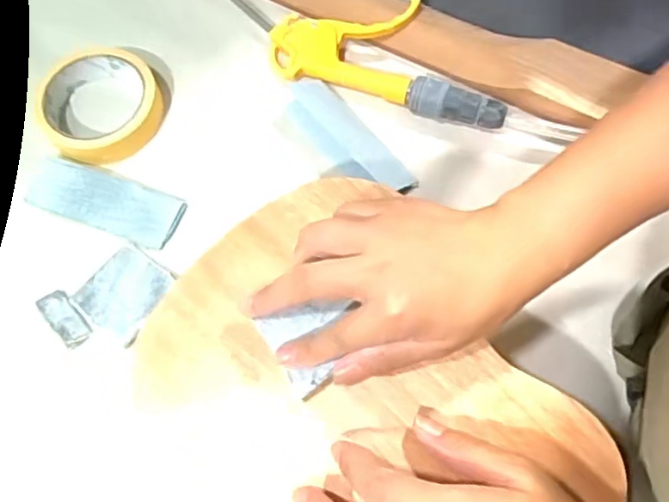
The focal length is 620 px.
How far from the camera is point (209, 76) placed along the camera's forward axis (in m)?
0.51

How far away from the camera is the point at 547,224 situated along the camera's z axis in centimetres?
29.8

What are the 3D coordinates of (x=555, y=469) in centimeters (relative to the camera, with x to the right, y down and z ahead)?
(11.7, 11.5, 32.6)

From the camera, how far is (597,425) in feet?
1.10

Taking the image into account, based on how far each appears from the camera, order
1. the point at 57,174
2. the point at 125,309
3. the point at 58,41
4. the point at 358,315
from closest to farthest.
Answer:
the point at 358,315
the point at 125,309
the point at 57,174
the point at 58,41

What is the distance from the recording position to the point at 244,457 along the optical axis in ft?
1.27

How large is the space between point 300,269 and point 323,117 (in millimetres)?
204

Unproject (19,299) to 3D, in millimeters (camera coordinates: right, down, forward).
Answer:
(-222, 34, 436)

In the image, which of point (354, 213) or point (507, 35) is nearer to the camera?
point (354, 213)

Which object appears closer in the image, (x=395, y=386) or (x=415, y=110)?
(x=395, y=386)

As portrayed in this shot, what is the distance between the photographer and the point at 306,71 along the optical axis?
1.625 ft

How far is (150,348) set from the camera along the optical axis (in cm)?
36.2

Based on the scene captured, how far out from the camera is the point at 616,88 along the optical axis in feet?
1.53

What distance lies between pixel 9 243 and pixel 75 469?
0.572ft

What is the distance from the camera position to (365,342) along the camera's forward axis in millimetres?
309

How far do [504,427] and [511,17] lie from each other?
0.34 m

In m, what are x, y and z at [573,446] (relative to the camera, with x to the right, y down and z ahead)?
(0.128, 0.105, 0.331)

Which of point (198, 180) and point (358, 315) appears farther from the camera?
point (198, 180)

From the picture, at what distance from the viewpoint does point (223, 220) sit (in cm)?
45.9

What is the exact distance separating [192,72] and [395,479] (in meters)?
0.37

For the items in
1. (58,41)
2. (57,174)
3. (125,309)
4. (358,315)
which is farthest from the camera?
(58,41)

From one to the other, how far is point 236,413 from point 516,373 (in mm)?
178

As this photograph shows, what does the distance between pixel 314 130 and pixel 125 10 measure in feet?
0.67
